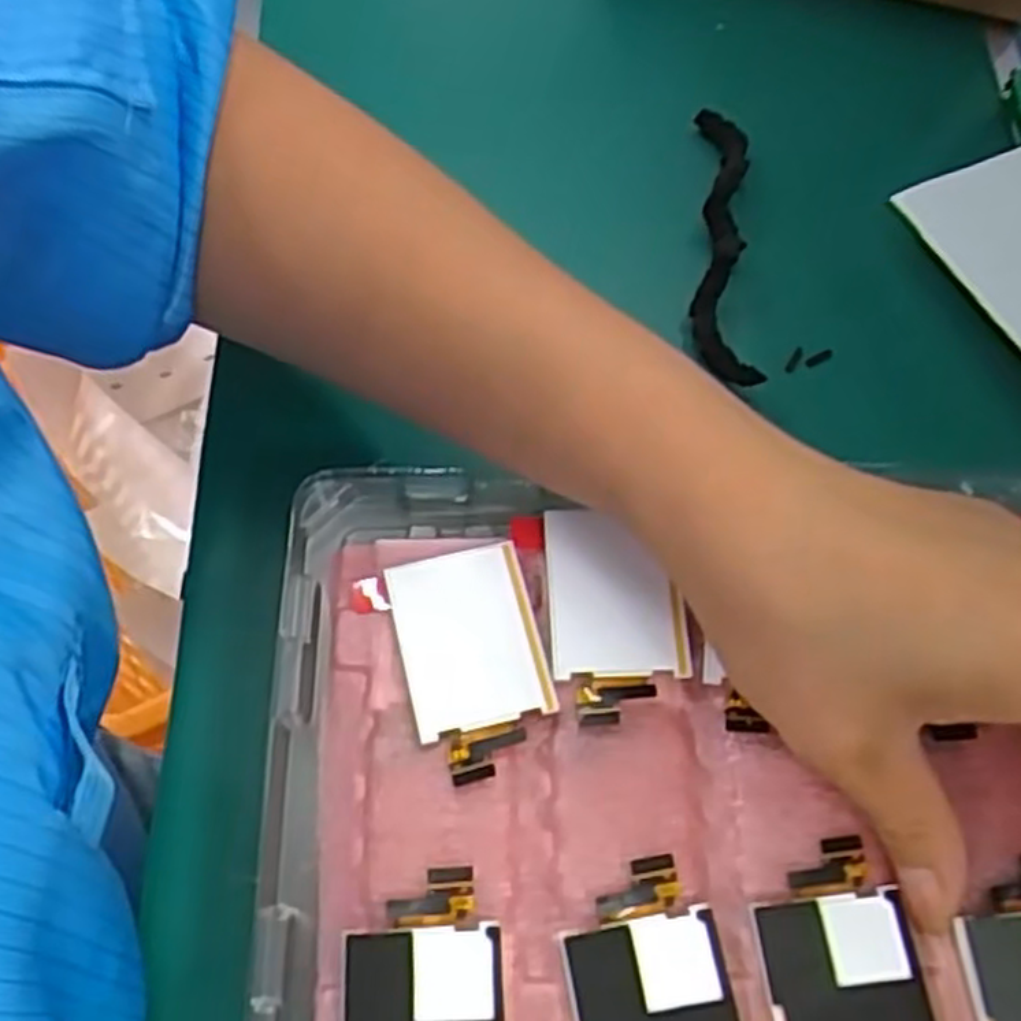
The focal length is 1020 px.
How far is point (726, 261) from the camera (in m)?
0.345
